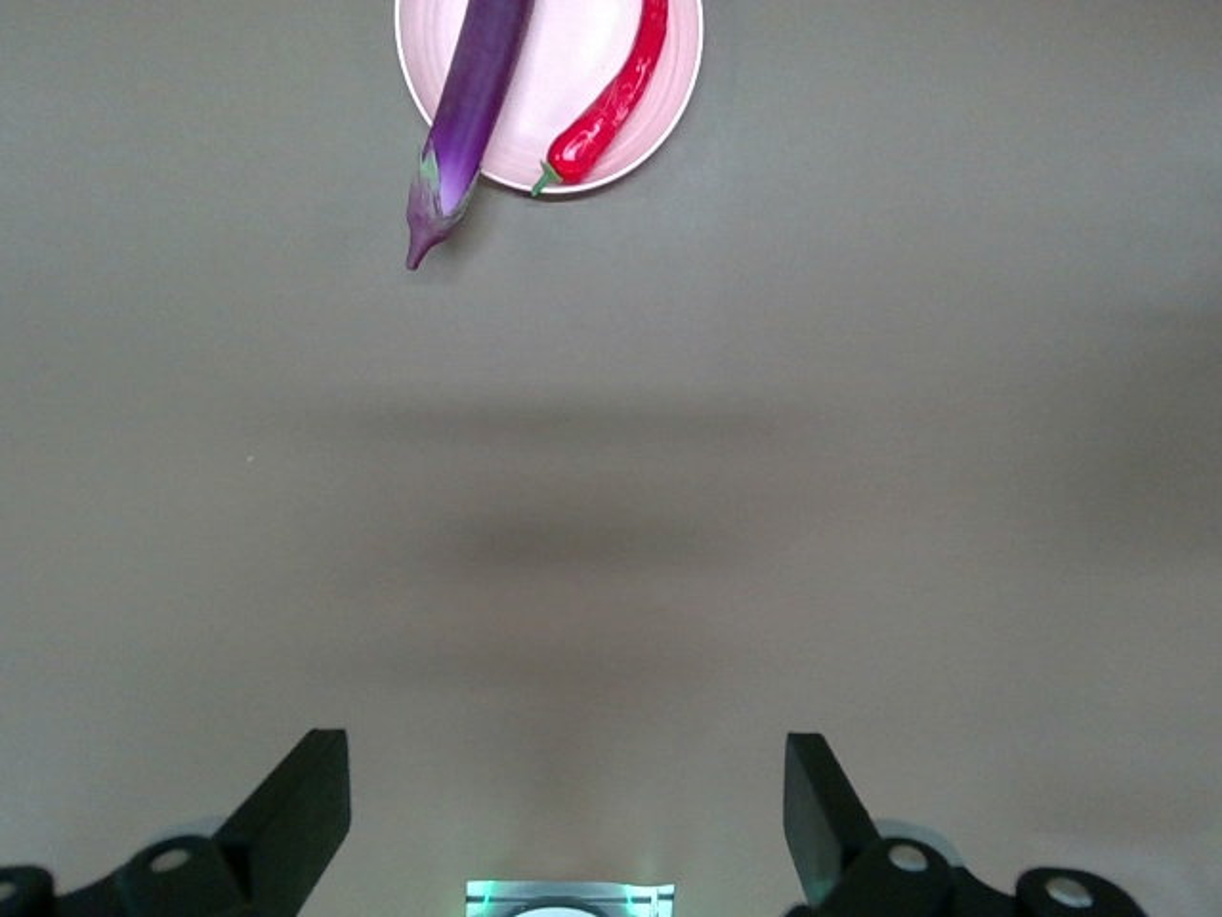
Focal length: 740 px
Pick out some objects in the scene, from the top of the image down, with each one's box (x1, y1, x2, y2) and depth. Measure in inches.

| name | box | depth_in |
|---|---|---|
| pink plate | [395, 0, 703, 195] | 19.4 |
| red chili pepper | [531, 0, 668, 197] | 19.2 |
| purple eggplant | [407, 0, 535, 269] | 17.9 |

